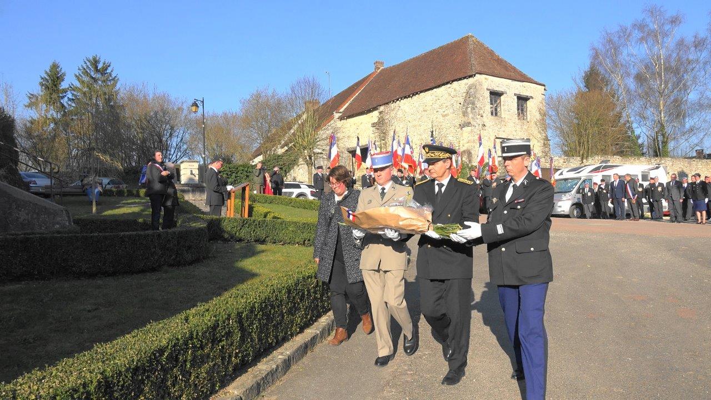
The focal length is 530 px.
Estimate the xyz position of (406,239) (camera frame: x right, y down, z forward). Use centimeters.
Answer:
(47, 37, 483)

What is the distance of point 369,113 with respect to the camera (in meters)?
44.5

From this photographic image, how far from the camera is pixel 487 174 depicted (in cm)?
3128

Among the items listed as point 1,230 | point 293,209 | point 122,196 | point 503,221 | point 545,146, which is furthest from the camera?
point 545,146

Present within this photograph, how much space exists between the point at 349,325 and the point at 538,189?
332 cm

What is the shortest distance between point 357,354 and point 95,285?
13.3 ft

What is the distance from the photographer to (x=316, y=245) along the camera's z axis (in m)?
5.91

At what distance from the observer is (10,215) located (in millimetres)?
9828

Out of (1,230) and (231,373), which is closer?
(231,373)

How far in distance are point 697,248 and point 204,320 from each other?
1163 cm

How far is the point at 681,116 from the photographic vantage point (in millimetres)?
41062

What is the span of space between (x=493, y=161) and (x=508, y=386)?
25466 millimetres

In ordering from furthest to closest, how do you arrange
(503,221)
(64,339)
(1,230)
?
(1,230), (64,339), (503,221)

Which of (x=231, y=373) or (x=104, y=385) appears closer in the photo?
(x=104, y=385)

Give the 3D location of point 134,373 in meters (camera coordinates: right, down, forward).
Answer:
(-1.38, 1.08, 3.29)

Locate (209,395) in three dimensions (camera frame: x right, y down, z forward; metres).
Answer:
(-1.15, 1.53, 4.11)

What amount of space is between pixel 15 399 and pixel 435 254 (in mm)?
3214

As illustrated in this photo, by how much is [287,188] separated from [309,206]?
33.8 ft

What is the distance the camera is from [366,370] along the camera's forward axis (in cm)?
498

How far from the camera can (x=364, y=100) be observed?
153 feet

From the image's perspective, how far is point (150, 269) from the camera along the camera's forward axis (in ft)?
27.7

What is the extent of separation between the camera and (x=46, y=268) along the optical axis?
7.59m

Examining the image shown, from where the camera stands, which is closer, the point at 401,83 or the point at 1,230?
the point at 1,230
